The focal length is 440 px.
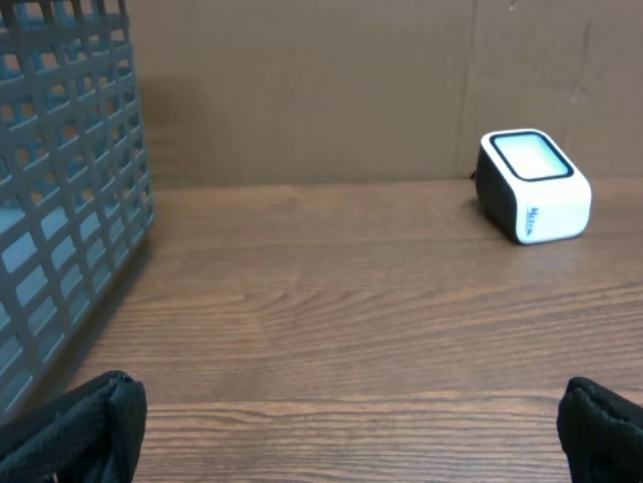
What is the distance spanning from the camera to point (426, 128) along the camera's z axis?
58.8 cm

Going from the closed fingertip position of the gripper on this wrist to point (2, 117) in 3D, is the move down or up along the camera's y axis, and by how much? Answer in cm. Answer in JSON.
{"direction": "up", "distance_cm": 9.8}

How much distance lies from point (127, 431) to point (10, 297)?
197mm

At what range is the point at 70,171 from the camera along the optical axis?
1.002 feet

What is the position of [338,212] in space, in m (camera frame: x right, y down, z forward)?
(0.022, -0.036, 0.545)

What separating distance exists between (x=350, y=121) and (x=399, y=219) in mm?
162

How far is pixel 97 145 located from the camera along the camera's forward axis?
0.340m

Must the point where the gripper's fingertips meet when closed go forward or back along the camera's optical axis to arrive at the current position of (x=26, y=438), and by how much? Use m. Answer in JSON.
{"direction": "back", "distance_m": 0.028}

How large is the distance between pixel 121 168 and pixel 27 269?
0.146 metres

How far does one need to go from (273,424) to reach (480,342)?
169 mm

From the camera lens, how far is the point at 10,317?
0.246 metres

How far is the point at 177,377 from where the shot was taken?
0.327 m

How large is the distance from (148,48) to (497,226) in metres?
0.487

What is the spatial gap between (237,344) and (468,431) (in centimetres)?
18.4

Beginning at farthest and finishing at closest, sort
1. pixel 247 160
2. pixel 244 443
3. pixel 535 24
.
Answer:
pixel 247 160 → pixel 535 24 → pixel 244 443

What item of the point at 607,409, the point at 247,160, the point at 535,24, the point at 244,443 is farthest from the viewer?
the point at 247,160

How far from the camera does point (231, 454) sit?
0.885 feet

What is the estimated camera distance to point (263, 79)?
572mm

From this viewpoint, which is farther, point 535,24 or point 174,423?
point 535,24

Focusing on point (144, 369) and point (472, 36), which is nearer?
point (144, 369)

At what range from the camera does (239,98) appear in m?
0.588

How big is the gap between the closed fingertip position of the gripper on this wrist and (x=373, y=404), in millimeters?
216

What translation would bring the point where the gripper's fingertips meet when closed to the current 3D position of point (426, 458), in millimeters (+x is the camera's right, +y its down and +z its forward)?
(59, 96, 162)

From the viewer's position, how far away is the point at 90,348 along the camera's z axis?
356 mm

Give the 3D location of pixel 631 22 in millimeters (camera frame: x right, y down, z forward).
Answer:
(379, -268, 504)

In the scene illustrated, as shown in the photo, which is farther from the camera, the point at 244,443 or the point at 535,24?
the point at 535,24

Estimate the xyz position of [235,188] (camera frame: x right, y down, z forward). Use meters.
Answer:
(-0.121, -0.075, 0.624)
